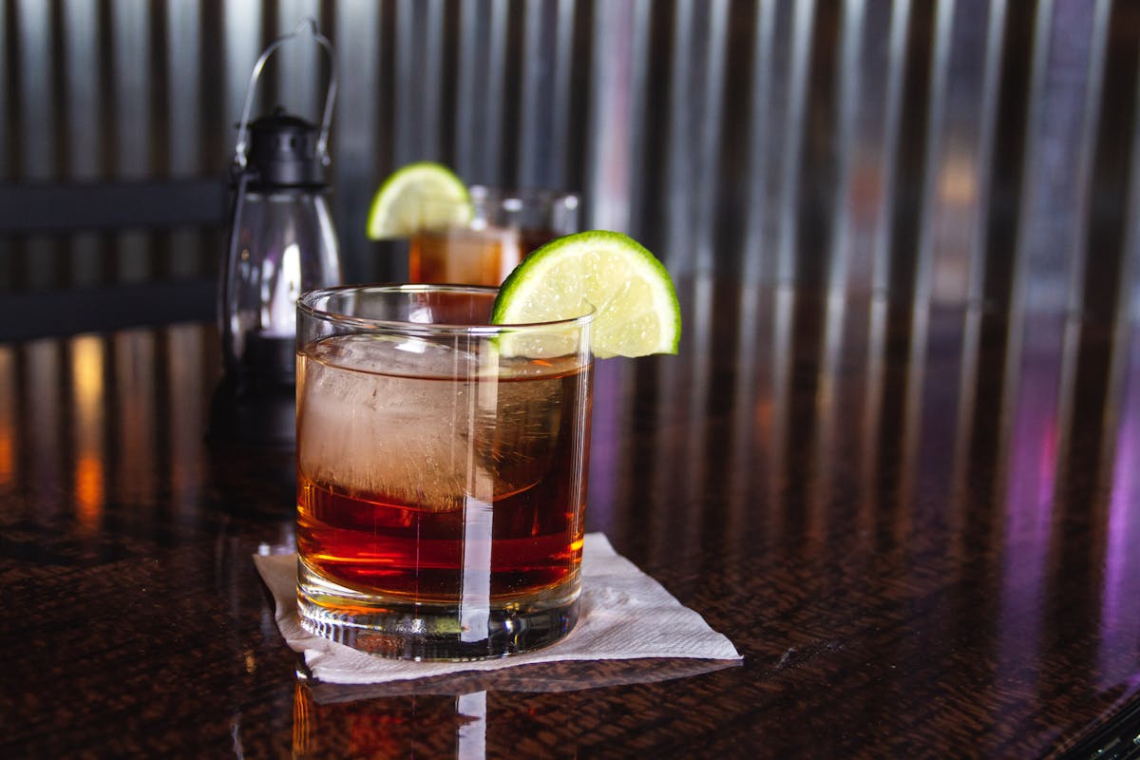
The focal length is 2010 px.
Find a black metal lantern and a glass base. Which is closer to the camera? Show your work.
Black metal lantern: at (277, 232), depth: about 82.1 cm
Glass base: at (432, 621), depth: about 56.5 cm
Compare the depths: 56.5 < 82.1
Answer: glass base
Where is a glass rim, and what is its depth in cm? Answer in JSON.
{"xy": [424, 329], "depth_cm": 55.3}
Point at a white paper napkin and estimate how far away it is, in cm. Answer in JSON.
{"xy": [595, 633], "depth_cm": 59.4}
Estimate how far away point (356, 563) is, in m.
0.573
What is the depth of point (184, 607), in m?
0.605
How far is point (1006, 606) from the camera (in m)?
0.643
